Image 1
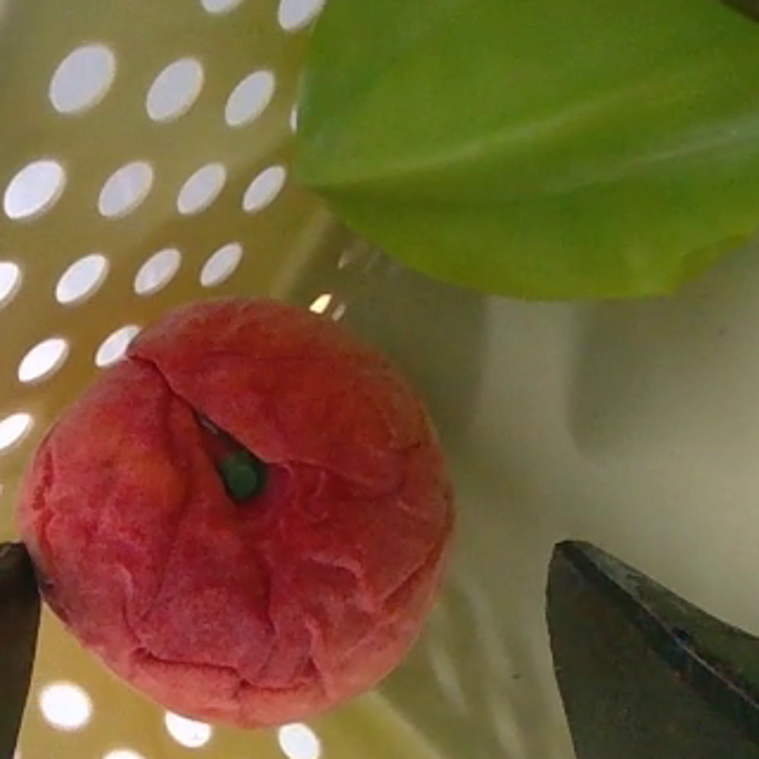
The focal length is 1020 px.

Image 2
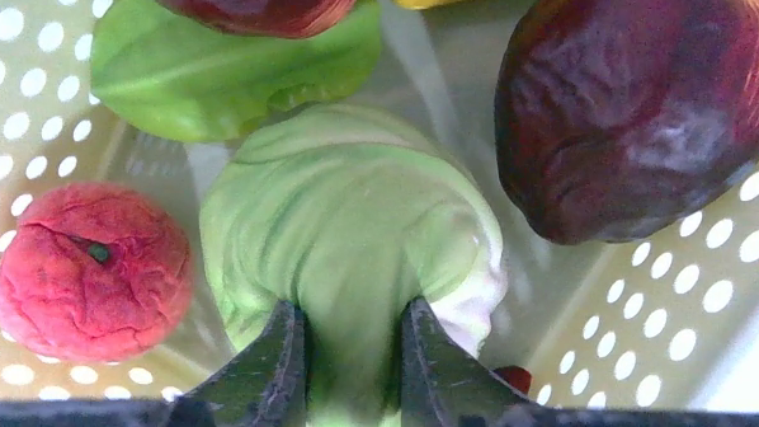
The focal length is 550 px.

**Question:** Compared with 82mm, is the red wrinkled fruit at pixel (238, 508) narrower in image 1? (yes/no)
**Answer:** yes

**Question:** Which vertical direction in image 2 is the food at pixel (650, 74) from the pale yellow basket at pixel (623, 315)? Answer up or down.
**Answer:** up

